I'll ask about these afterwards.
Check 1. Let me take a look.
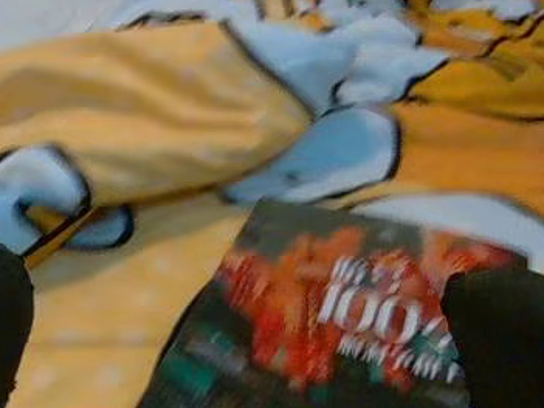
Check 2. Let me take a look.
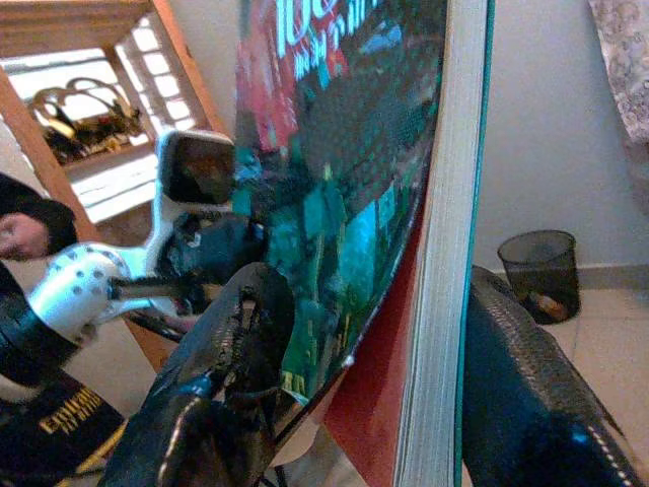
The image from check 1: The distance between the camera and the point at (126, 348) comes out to 271 mm.
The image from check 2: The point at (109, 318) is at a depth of 297 mm.
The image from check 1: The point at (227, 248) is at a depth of 331 mm.
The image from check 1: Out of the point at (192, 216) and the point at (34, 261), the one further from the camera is the point at (192, 216).
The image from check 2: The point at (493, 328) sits 68 mm from the camera.
